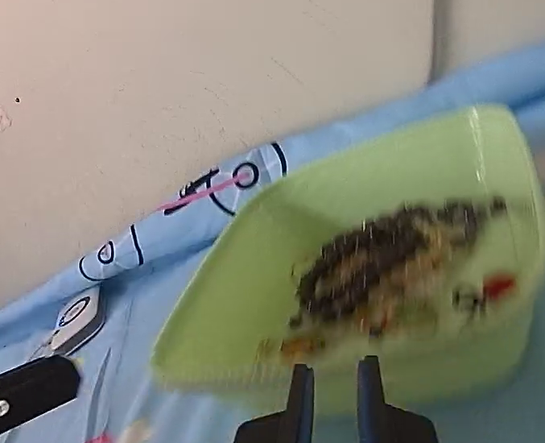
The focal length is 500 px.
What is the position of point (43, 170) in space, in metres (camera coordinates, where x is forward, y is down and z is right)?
(0.463, -0.054, -0.234)

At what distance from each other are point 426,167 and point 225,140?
0.202 m

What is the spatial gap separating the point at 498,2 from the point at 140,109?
314mm

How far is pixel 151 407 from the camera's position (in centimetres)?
28.1

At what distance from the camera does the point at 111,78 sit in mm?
410

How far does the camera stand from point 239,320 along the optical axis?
0.265 meters

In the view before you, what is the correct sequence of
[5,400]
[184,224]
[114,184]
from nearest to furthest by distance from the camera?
[5,400] < [184,224] < [114,184]

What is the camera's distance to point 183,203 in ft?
1.379

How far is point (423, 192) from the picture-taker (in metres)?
0.285

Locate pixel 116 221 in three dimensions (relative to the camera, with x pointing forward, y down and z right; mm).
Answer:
(483, -1, -158)

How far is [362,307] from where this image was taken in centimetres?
23.8

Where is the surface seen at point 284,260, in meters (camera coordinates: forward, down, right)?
(0.311, 0.025, 0.008)

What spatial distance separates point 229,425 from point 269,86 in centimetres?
27.1

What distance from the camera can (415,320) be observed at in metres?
0.215

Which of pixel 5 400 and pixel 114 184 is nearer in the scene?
pixel 5 400

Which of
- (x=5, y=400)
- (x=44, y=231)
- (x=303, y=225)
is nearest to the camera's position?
(x=5, y=400)

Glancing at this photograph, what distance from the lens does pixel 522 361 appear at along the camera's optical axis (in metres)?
0.169

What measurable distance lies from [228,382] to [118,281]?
0.306 metres

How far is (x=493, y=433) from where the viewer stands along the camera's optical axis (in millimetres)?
152

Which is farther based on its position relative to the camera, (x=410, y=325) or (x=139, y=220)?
(x=139, y=220)

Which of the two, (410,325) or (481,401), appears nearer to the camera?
(481,401)

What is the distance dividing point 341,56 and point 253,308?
218 millimetres

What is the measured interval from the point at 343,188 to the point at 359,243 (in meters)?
0.050
